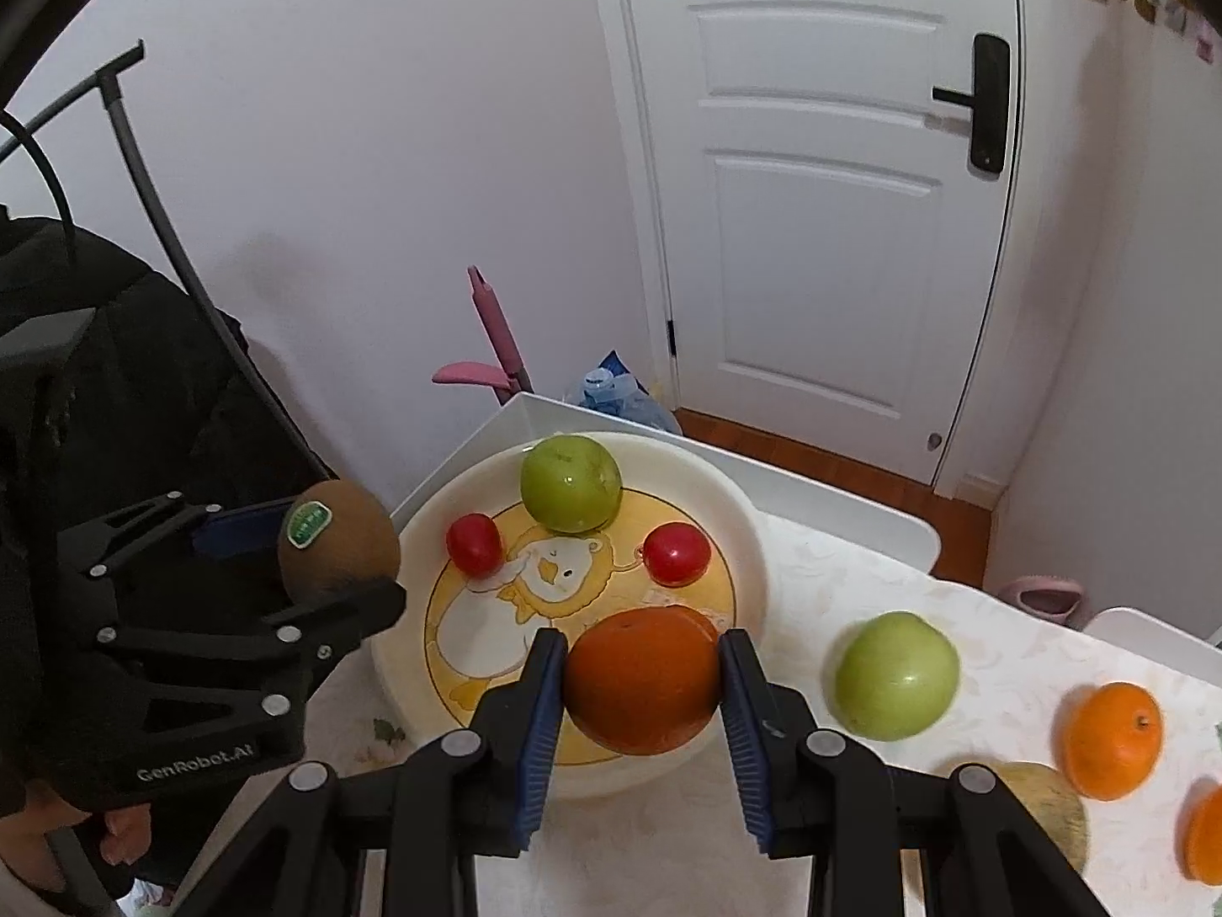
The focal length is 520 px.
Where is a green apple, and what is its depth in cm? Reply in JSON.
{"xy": [571, 482], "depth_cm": 25.6}
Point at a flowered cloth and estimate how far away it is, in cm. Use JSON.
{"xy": [654, 909], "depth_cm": 16.3}
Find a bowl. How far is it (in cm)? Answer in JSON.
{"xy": [746, 514], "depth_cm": 24.7}
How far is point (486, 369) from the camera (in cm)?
49.9
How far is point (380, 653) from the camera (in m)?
0.215
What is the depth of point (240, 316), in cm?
45.6
